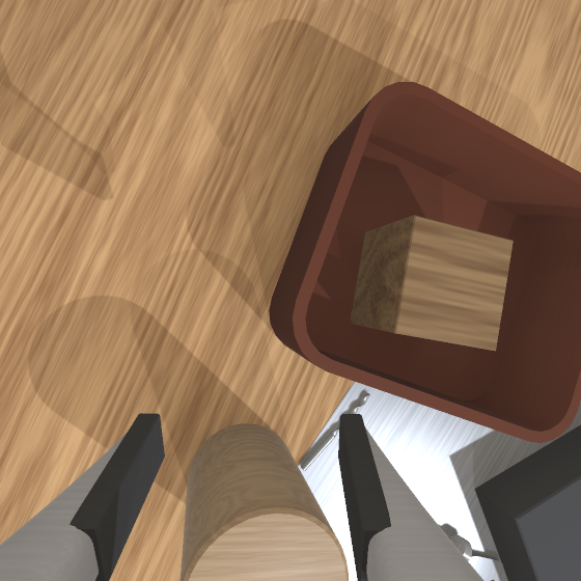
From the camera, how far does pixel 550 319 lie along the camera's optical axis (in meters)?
0.187

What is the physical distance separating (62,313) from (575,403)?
0.732ft

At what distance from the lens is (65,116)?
0.535 feet

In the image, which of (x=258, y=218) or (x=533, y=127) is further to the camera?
(x=533, y=127)

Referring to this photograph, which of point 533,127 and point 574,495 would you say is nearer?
point 574,495

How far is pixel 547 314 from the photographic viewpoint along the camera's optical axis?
0.189 metres

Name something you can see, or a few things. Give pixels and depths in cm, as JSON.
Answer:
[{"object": "tray", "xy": [460, 188], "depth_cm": 20.3}, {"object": "box", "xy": [538, 513], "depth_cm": 18.3}, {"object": "cylinder", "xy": [254, 515], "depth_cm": 10.8}, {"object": "block", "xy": [433, 282], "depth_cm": 14.8}]

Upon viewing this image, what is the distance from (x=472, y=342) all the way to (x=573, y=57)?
198 millimetres

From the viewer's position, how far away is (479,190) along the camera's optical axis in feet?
0.653

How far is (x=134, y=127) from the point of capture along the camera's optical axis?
0.556ft

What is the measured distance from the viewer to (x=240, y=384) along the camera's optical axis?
0.180 metres

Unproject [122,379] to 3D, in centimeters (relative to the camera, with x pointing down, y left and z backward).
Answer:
(3.9, 7.4, -16.8)

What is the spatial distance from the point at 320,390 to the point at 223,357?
5.1 cm

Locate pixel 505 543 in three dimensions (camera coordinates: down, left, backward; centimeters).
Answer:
(13.2, -11.2, -19.9)

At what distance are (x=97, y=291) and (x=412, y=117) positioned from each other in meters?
0.154

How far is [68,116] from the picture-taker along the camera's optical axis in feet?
0.536

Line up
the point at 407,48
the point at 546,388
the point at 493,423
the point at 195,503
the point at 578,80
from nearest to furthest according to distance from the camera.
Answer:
the point at 195,503 → the point at 493,423 → the point at 546,388 → the point at 407,48 → the point at 578,80

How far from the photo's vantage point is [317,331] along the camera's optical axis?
0.607 feet
